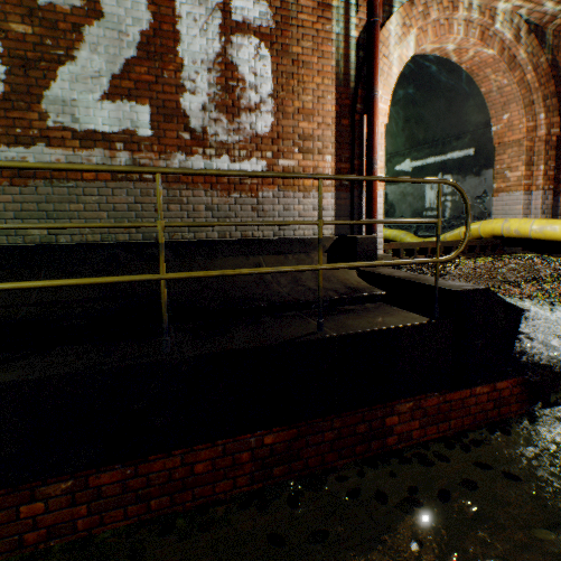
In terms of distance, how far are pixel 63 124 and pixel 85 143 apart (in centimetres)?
29

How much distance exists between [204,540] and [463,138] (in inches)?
370

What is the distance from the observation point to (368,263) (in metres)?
3.14

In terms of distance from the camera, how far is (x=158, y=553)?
9.31 feet

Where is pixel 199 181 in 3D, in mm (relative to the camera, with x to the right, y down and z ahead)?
(-1056, -1316, 4644)

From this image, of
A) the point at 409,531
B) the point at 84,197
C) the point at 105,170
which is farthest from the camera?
the point at 84,197

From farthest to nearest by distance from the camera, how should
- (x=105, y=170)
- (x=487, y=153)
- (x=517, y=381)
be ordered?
(x=487, y=153) → (x=517, y=381) → (x=105, y=170)

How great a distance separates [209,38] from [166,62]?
2.16 feet

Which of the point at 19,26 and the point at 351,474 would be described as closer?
the point at 351,474

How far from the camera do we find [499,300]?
3.57m

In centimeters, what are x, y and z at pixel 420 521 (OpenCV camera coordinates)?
(140, 239, 374)

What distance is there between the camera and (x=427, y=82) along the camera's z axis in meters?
8.33

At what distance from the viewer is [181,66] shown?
171 inches

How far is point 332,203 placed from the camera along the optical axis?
534cm

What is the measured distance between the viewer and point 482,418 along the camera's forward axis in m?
3.85

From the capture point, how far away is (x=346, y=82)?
5115 mm

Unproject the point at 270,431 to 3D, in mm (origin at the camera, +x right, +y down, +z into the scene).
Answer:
(-79, 1209, 3005)

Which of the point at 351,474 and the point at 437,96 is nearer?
the point at 351,474

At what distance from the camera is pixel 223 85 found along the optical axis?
4547mm

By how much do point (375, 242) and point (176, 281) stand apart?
8.98ft

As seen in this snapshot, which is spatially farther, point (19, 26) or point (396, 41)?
point (396, 41)

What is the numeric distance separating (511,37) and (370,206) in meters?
4.19

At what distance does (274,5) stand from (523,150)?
5286 millimetres
